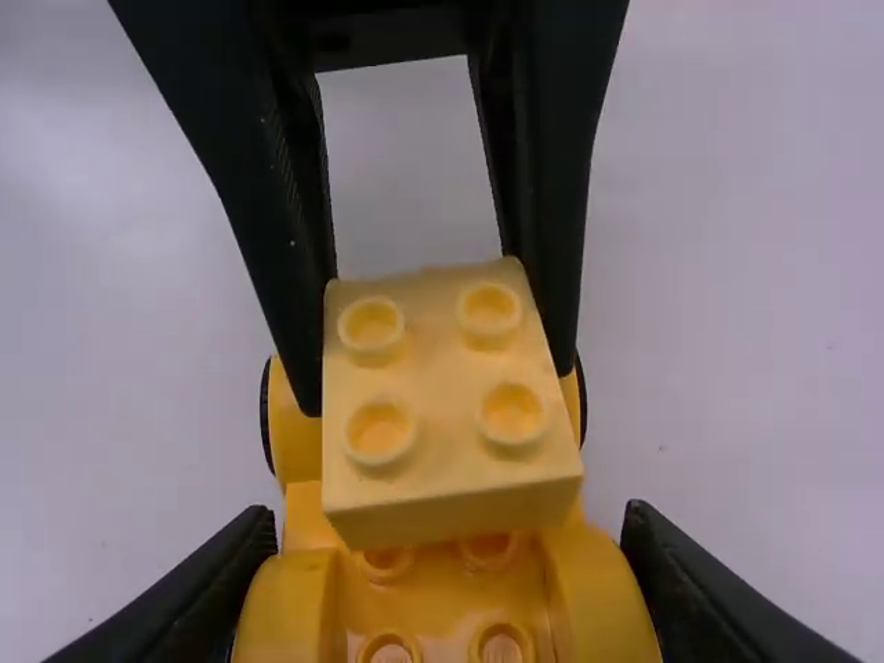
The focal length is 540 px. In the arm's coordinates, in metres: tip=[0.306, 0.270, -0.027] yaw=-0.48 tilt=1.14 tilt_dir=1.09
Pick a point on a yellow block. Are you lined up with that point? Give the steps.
Yellow block: pixel (449, 434)
Where the gripper would land if it went straight down: (447, 536)
Error right in the image: about 0.000 m
Error up in the image: about 0.002 m
Image right, in the arm's axes = (cos(yaw), sin(yaw)) = (cos(-0.48), sin(-0.48)) = (0.887, -0.462)
Image up, in the arm's axes = (-sin(yaw), cos(yaw)) = (0.462, 0.887)
Move = error right * image right + error up * image up = 0.000 * (0.887, -0.462) + 0.002 * (0.462, 0.887) = (0.001, 0.002) m
Goal = tip + move = (0.306, 0.270) + (0.001, 0.002) = (0.307, 0.272) m
Length of the move = sqrt(0.001^2 + 0.002^2) = 0.002 m
Lined up (within 0.02 m)? 0.002 < 0.02, so yes
